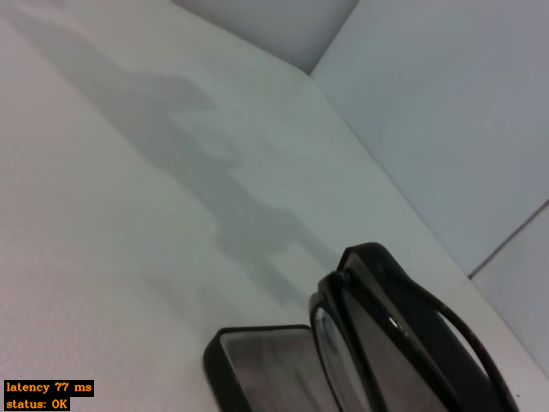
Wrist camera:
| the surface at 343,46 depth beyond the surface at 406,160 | 11 centimetres |
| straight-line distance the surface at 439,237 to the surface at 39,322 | 52 centimetres |
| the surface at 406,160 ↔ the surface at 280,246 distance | 34 centimetres |
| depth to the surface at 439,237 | 66 centimetres |
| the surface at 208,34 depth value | 76 centimetres |
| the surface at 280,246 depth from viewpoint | 43 centimetres |
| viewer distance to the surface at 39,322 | 25 centimetres |
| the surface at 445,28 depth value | 69 centimetres |
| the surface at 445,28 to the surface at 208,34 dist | 33 centimetres |
